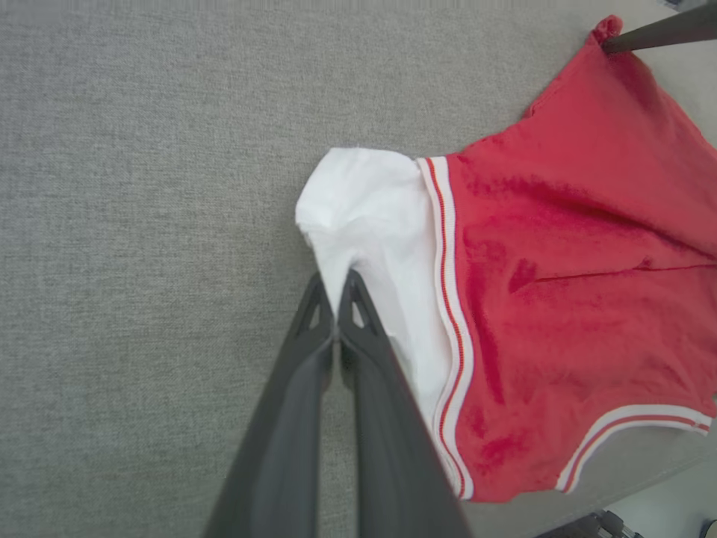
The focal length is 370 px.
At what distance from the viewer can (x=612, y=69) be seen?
0.30 metres

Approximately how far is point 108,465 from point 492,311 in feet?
0.61

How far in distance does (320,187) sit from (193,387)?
10.1 centimetres

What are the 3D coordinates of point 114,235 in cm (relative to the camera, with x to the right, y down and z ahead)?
(-9.9, -1.4, 13.7)

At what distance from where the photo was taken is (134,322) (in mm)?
136

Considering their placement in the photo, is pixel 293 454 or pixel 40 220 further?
pixel 40 220

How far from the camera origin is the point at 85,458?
0.12m

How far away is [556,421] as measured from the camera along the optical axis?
207 mm

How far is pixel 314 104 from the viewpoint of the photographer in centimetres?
18.5

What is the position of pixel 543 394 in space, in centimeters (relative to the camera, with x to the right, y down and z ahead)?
(9.8, 6.7, 20.5)

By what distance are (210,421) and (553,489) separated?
180 mm

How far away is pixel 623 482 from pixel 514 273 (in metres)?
0.16

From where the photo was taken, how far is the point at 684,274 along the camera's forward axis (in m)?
0.27

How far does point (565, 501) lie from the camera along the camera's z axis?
8.78 inches

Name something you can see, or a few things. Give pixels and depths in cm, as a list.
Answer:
- garment (591, 263): 22.4 cm

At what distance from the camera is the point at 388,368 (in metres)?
0.07

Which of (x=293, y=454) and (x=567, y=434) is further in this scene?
(x=567, y=434)

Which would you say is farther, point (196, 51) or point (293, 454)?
point (196, 51)
